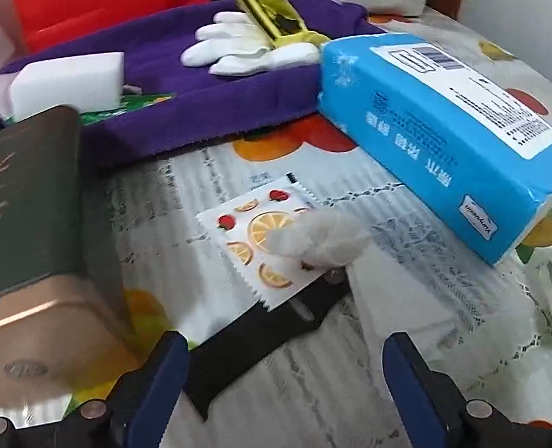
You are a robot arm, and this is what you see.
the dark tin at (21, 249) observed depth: 9.5 centimeters
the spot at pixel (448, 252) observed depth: 17.5 centimeters
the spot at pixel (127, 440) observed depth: 6.6 centimeters
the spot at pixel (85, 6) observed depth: 30.7 centimeters
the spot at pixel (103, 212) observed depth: 16.2 centimeters
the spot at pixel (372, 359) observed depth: 13.6 centimeters
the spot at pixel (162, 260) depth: 16.9 centimeters
